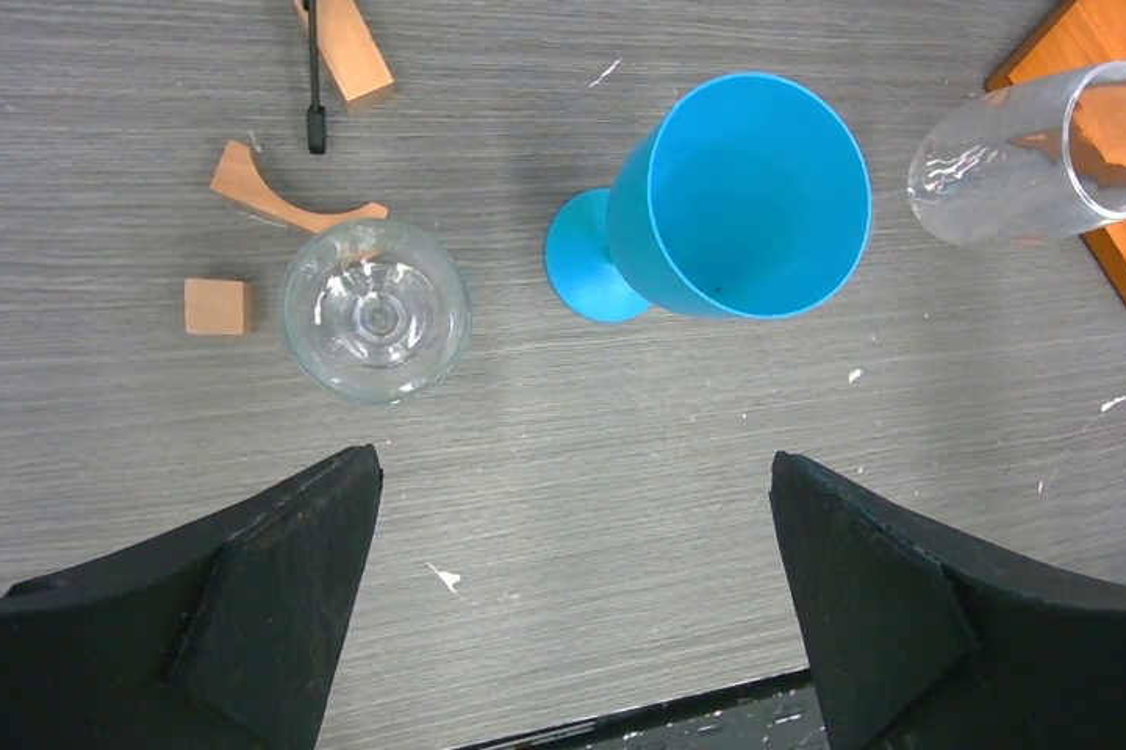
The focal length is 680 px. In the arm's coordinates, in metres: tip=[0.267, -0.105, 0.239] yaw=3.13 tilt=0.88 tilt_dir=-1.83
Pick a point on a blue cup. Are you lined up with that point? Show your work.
Blue cup: pixel (724, 230)
Where the gripper would land if lowered vertically: (457, 397)
Offset right in the image ≈ 0.112 m
Offset up in the image ≈ 0.080 m
Image right, in the arm's axes = (cos(yaw), sin(yaw)) = (cos(3.13), sin(3.13)) = (-1.000, 0.012)
Image up, in the arm's axes = (-sin(yaw), cos(yaw)) = (-0.012, -1.000)
Move = offset right · image right + offset up · image up = 0.112 · (-1.000, 0.012) + 0.080 · (-0.012, -1.000) = (-0.113, -0.079) m
New position = tip + move = (0.267, -0.105) + (-0.113, -0.079) = (0.154, -0.184) m
Distance to move = √((-0.113)² + (-0.079)²) = 0.138 m
Lined up (within 0.02 m)? 0.138 ≥ 0.02, so no
